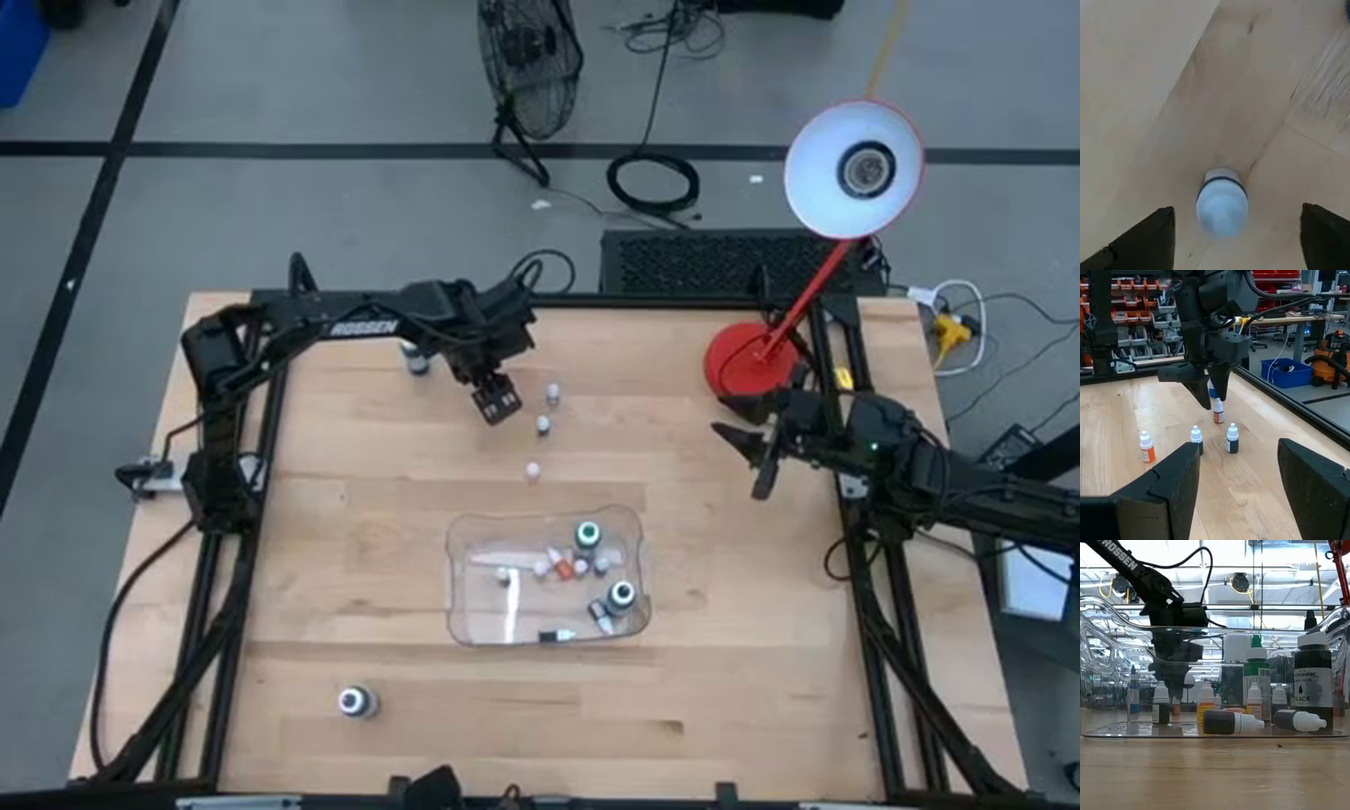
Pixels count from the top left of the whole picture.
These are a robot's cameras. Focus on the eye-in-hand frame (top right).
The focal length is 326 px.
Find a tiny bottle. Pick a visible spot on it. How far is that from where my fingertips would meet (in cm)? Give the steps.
Where the fingertips would meet: at (1235, 213), depth ≈ 11.0 cm
Tiny bottle: at (1223, 201), depth ≈ 10.2 cm
Forward = object depth − fingertip depth = 10.2 − 11.0 = -0.8 cm
Right of the fingertips ≈ -0.4 cm
Down from the fingertips ≈ -0.5 cm
Distance = √(forward² + right² + down²) = √((-0.8)² + (-0.4)² + (-0.5)²) = 1.0 cm
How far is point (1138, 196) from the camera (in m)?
0.139
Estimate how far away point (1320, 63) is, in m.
0.130
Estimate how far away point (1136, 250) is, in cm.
7.2
